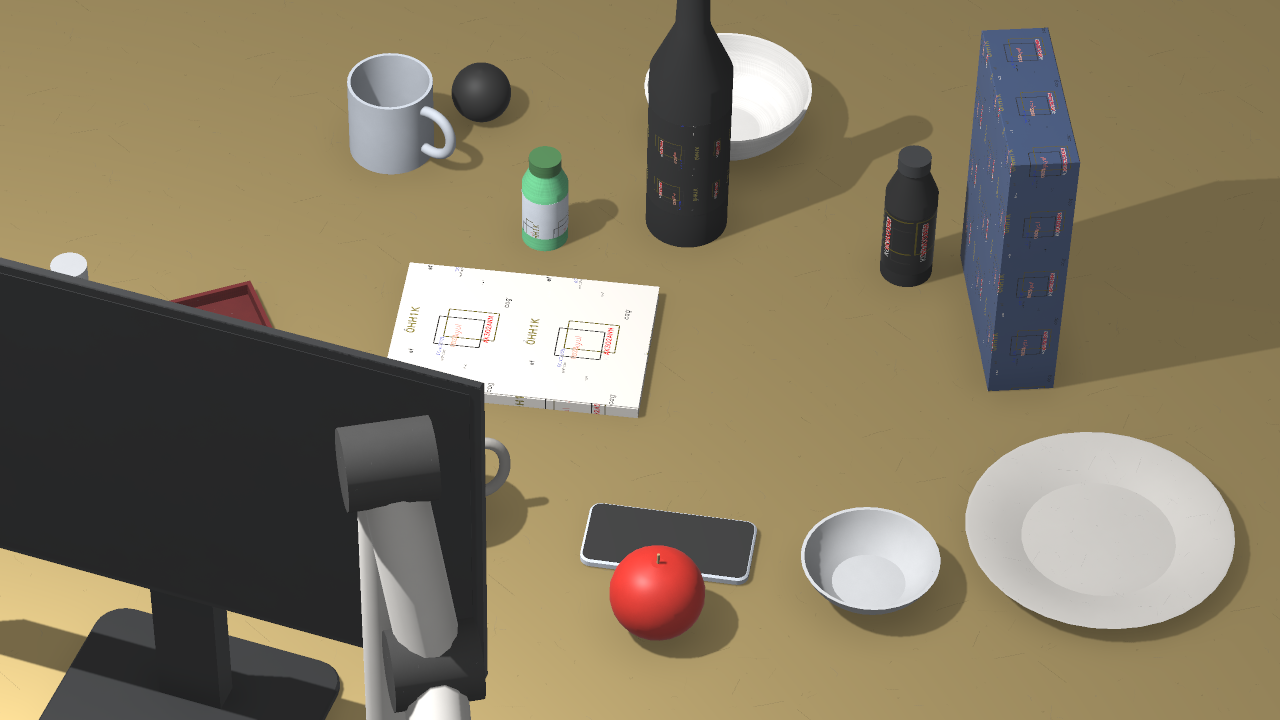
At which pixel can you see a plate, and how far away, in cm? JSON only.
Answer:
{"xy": [1100, 530], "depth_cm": 373.9}

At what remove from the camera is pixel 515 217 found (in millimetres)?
4016

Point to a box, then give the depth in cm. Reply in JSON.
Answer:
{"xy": [1019, 208], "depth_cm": 370.8}

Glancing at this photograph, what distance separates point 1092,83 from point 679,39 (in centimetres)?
51.4

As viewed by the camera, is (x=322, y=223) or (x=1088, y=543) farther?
(x=322, y=223)

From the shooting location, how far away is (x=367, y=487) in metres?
3.072

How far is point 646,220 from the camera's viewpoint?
400.9 cm

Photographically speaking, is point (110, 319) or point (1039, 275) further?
point (1039, 275)

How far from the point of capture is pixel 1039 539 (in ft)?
12.240

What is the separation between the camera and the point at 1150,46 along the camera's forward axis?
4206 millimetres

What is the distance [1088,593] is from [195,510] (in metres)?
0.795

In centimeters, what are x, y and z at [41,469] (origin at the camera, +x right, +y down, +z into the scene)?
(-47.5, 8.7, 341.9)

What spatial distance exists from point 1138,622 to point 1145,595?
0.041 meters

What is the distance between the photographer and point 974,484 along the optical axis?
148.89 inches

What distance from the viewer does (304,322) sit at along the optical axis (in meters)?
3.912

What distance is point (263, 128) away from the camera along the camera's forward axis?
4098mm

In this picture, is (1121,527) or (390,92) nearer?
(1121,527)

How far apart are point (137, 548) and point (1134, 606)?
0.854 meters

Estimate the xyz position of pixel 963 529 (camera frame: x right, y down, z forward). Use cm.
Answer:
(28.1, 14.7, 374.3)
